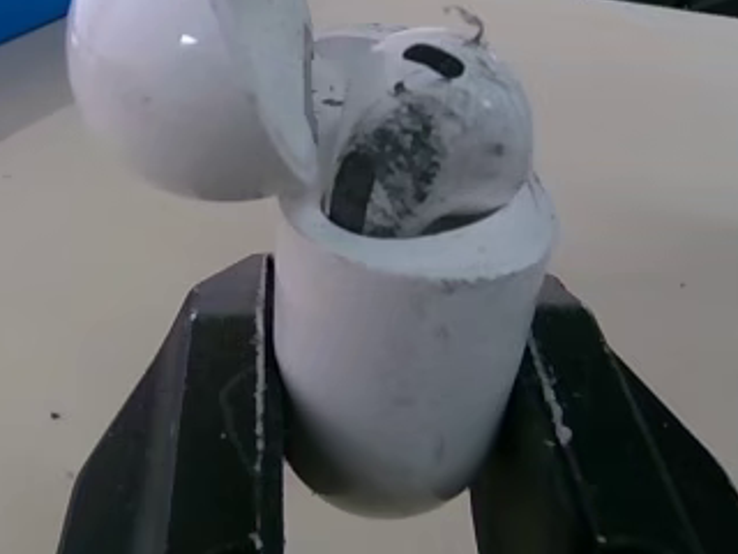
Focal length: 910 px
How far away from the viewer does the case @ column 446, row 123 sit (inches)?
Close to 2.5 inches.
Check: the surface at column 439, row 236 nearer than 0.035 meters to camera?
no
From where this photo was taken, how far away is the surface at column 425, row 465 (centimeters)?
Estimated at 7.1 centimeters.
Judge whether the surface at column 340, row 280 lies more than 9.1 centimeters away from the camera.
no
